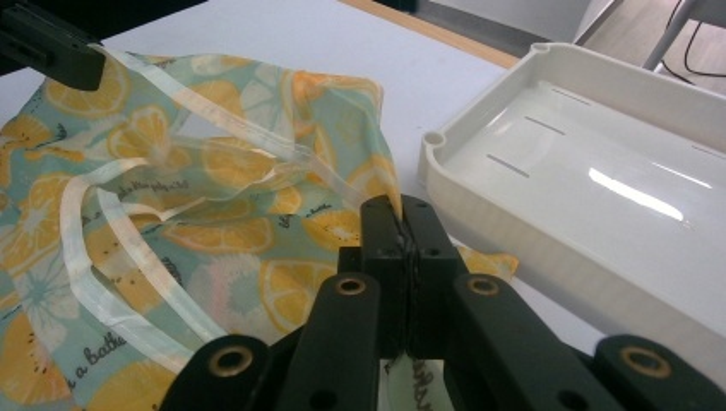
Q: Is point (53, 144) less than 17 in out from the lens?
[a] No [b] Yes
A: b
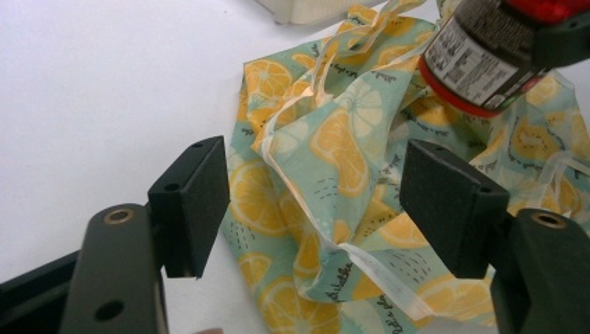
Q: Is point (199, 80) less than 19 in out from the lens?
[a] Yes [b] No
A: a
